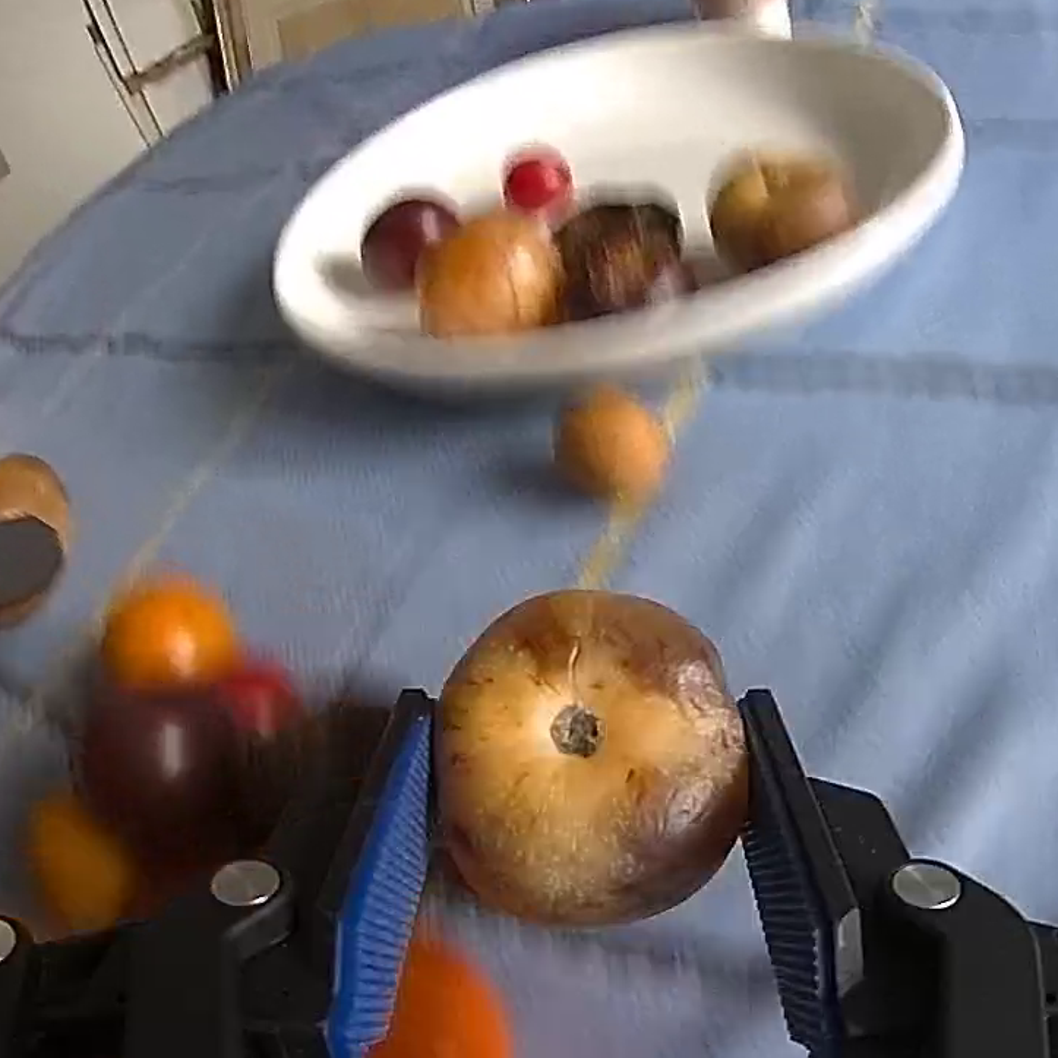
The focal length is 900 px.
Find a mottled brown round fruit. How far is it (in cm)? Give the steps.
Position in the image: (587, 720)
Edges: (436, 758), (745, 758)
Size in the image = 745 − 436 = 309 px
Real size ≈ 3.8 cm
Depth = focal length × real size / size in the image = 900 × 3.8 / 309 = 11.1 cm
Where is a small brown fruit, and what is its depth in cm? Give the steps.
Position in the image: (612, 444)
Edges: (559, 420), (664, 472)
Size in the image = √((664 − 559)² + (472 − 420)²) = 117 px
Real size ≈ 2.9 cm
Depth = focal length × real size / size in the image = 900 × 2.9 / 117 = 22.3 cm
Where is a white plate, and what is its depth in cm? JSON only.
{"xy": [660, 107], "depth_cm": 38.9}
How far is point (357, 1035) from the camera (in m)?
0.067
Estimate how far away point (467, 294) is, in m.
0.252
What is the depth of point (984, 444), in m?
0.217
